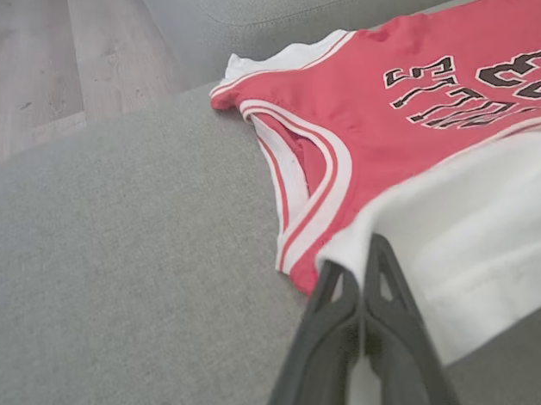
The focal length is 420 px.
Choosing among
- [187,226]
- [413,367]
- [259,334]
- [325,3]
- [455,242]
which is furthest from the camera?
[325,3]

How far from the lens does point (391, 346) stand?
70 millimetres

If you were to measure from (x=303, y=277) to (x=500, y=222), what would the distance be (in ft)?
0.41

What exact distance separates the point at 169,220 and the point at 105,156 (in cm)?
11.5

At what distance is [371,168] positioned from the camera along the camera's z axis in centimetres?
24.7

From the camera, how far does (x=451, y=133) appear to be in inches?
10.08

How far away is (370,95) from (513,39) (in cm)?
15.2

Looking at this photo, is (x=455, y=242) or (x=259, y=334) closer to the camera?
(x=455, y=242)

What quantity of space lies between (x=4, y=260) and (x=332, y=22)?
50.3 centimetres

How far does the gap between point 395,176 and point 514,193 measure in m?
0.12

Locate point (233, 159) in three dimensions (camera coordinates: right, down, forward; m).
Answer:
(-0.025, -0.031, 0.314)

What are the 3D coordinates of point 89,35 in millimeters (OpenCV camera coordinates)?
(-616, -580, 1603)

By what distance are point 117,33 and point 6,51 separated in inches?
15.77

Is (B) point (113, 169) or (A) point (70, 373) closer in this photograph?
(A) point (70, 373)

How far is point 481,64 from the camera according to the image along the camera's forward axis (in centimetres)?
32.0

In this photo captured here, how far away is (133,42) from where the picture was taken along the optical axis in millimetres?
1495

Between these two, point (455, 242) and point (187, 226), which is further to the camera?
point (187, 226)

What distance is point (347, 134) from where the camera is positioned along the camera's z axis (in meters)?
0.28

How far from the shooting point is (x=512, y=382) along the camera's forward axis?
0.552 ft

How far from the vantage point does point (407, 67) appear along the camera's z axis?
341 mm

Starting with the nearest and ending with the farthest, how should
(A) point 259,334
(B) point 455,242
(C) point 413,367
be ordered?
(C) point 413,367, (B) point 455,242, (A) point 259,334

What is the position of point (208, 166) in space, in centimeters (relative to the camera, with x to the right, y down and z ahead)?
(-4.2, -2.6, 31.5)

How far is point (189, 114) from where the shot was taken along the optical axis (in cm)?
38.5
